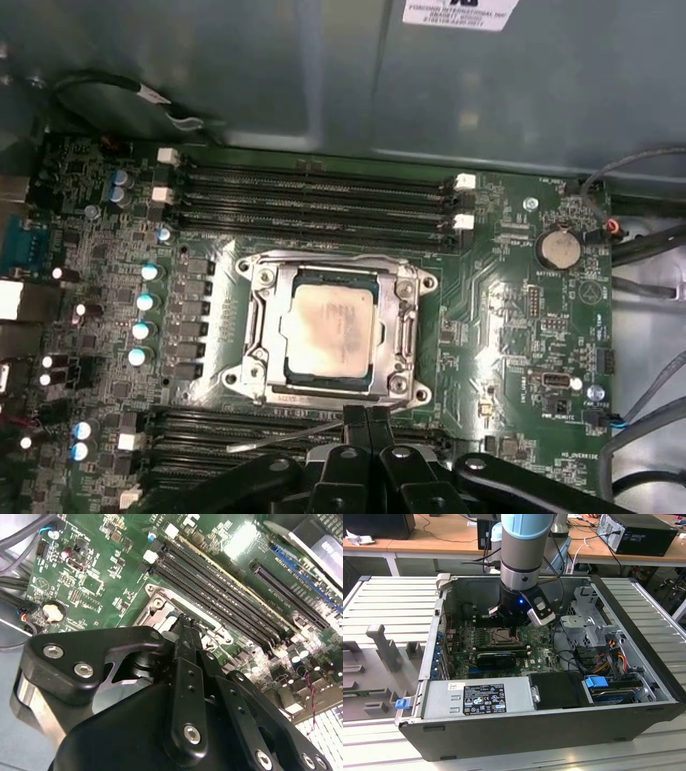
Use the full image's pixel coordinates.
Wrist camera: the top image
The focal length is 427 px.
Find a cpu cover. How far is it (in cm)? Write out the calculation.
Position in the image: (259, 323)
Endpoints: (246, 326), (416, 336)
Span in pixels = √((416 − 246)² + (336 − 326)²) = 170 px
Physical span ≈ 8.3 cm
Depth = focal length × physical span / span in pixels = 427 × 8.3 / 170 = 20.8 cm
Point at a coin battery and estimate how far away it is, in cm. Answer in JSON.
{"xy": [557, 250], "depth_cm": 21.5}
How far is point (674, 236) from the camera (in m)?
0.23
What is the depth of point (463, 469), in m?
0.11
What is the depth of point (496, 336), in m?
0.21
